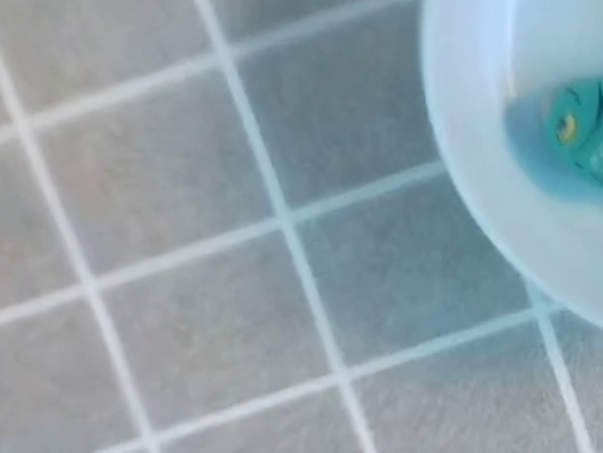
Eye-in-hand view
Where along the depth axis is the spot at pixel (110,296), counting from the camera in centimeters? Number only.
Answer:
27.7
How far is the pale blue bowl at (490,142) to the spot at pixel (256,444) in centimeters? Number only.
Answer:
8.8
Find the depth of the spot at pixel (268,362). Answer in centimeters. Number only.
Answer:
27.3
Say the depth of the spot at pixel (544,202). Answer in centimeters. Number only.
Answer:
25.2
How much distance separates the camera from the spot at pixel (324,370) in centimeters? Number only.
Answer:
27.1
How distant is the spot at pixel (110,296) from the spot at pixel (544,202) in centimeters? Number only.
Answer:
9.9
